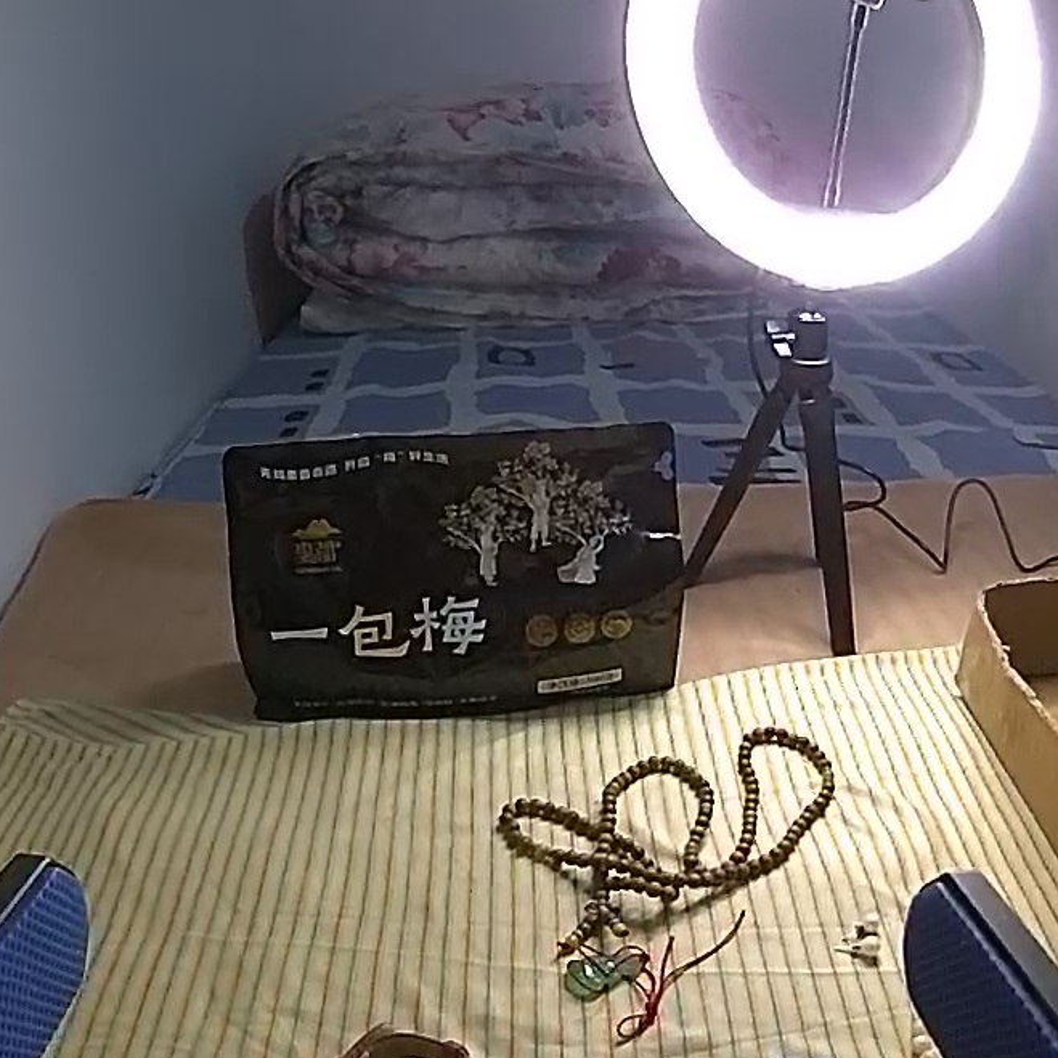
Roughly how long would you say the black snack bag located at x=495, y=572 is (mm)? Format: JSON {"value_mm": 237}
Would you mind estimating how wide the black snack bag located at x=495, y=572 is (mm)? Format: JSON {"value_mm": 147}
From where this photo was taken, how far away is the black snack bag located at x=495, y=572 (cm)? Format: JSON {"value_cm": 51.9}
